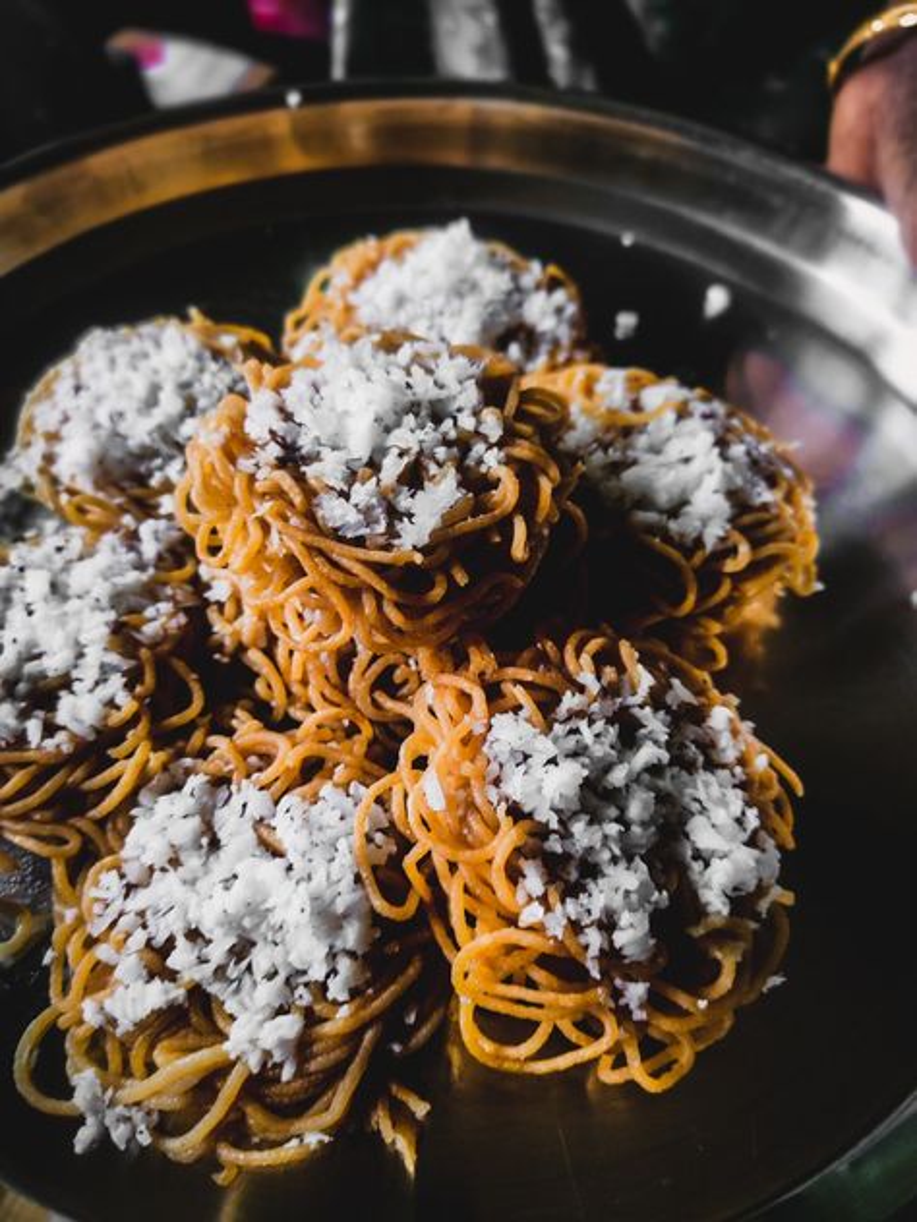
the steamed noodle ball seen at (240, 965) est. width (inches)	2.8
